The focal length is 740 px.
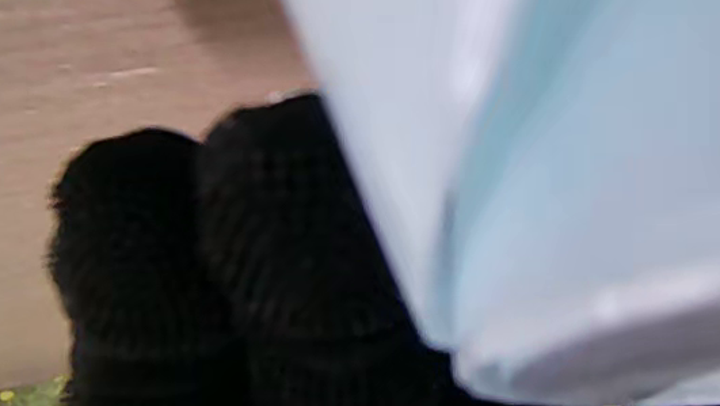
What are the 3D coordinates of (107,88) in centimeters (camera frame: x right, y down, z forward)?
(-4.1, -1.9, 13.3)

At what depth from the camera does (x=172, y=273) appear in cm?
9.2

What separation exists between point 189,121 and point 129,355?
0.064 metres

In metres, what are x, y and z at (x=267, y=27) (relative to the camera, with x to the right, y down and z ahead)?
(-0.014, -0.028, 0.121)

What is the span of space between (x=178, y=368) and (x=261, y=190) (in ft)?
0.104

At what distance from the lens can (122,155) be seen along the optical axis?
93 mm

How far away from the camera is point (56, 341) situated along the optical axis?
0.306 meters

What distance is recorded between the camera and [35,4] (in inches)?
4.26

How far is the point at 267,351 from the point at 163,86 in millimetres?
68

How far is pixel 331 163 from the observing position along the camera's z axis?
76 mm

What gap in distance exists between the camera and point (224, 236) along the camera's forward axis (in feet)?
0.258

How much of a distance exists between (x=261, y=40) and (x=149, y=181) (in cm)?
4.1

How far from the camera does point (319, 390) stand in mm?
81

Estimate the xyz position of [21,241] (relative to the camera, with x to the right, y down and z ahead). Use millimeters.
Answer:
(-81, 9, 195)

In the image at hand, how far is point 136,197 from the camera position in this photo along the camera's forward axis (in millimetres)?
91

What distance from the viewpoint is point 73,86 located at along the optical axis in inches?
5.12
